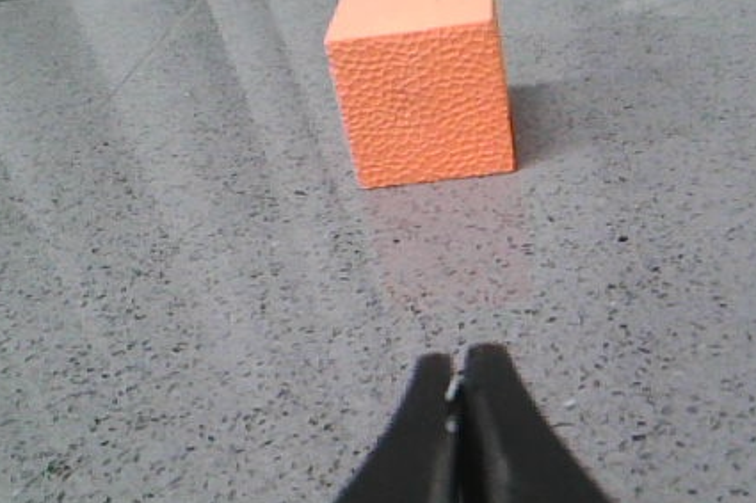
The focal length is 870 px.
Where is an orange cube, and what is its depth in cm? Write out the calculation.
Pixel: (420, 80)
Opposite edges: (334, 92), (505, 68)
Size in pixels = √((505 - 334)² + (92 - 68)²) = 173 px
Real size ≈ 6.0 cm
Distance from the camera = focal length · real size / size in pixels = 870 · 6.0 / 173 = 30.2 cm
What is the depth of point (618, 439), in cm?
20.3
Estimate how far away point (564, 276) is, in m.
0.261
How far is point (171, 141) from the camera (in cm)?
39.5
